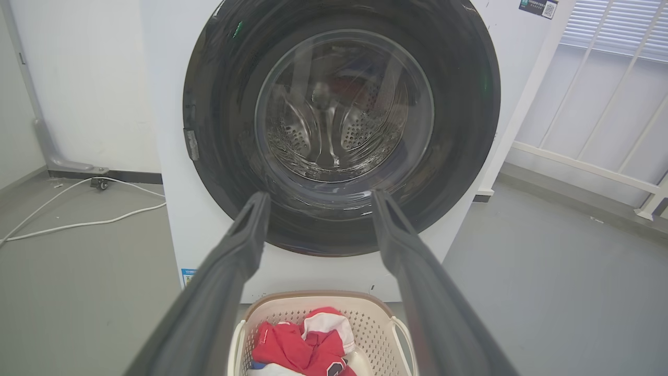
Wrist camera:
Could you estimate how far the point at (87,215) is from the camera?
Depth: 838 millimetres.
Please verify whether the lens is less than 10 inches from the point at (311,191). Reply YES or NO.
NO
